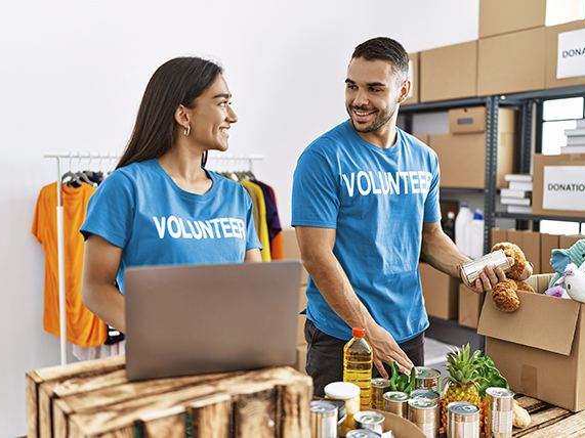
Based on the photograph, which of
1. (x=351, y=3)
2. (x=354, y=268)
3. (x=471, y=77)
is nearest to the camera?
(x=354, y=268)

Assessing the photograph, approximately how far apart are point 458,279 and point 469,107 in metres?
1.09

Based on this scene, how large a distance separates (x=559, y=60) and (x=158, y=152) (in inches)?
92.8

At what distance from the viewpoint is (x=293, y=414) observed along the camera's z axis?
76 cm

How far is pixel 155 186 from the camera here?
122 cm

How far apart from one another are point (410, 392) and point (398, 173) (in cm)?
65

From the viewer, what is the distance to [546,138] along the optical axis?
3289mm

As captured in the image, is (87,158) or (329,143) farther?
(87,158)

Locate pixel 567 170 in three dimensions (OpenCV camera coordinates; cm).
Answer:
(141, -25, 273)

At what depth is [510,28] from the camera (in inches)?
118

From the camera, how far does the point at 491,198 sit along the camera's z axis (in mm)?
3222

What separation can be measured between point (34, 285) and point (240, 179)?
1190mm

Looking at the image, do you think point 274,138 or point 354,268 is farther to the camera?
point 274,138

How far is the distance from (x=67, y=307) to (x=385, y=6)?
3019 mm

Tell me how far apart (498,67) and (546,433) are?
2.42 meters

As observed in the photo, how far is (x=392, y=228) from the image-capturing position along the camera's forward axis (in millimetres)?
1509

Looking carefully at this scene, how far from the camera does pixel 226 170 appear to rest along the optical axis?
334 centimetres

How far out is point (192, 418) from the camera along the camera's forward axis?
699 mm

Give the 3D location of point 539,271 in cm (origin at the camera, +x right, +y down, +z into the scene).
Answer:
(135, 29, 292)

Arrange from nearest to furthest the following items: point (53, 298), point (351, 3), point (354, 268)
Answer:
point (354, 268) < point (53, 298) < point (351, 3)

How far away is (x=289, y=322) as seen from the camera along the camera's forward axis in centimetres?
82

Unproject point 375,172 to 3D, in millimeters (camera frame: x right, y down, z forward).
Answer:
(232, -130, 1497)

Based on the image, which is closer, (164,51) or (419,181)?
(419,181)
